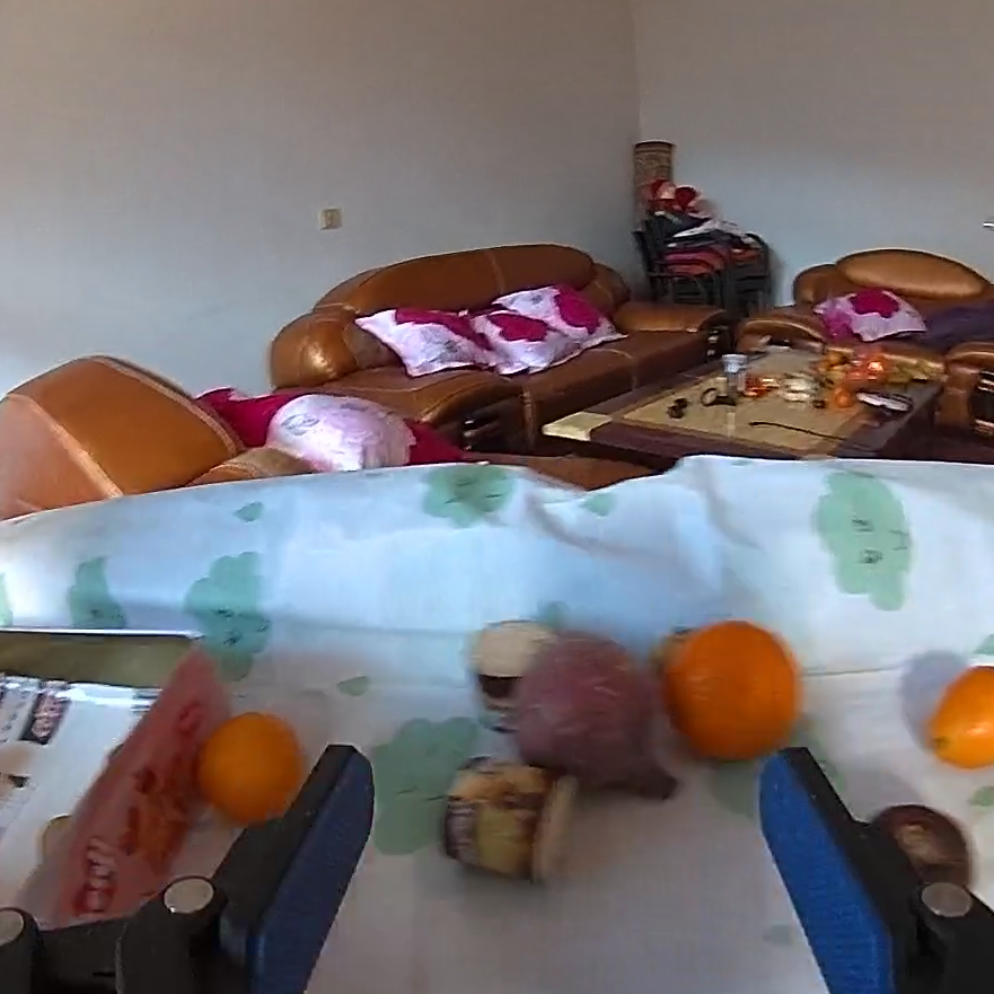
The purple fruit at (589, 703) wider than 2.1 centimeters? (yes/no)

Yes

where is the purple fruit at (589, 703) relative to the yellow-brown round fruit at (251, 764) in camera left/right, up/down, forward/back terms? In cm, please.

Right 11.1 centimeters, up 2.5 centimeters, back 0.7 centimeters

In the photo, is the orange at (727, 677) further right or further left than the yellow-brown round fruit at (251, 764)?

Right

